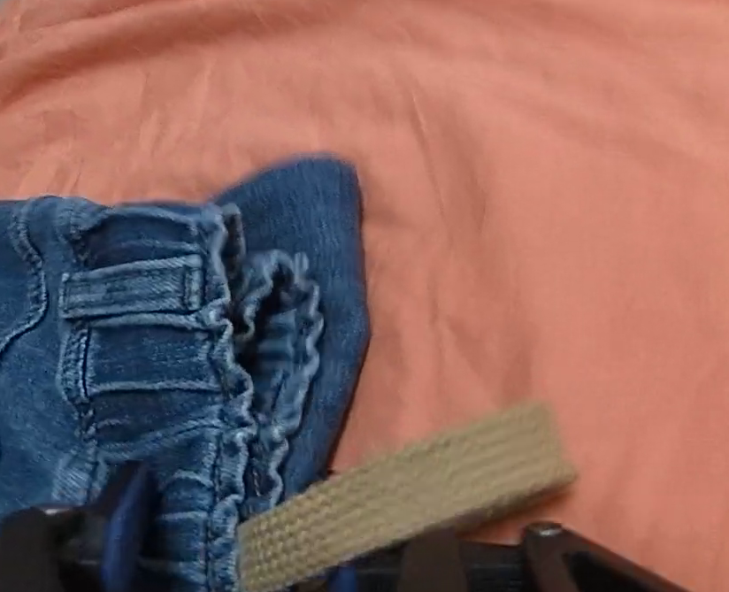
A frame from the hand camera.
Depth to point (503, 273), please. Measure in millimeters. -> 156 millimeters
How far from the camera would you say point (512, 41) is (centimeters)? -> 20.3 centimeters
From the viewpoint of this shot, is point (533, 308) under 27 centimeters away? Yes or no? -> yes
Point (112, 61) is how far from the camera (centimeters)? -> 31.7 centimeters
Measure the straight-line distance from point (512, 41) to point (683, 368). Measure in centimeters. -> 12.7 centimeters
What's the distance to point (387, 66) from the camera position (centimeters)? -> 22.2 centimeters
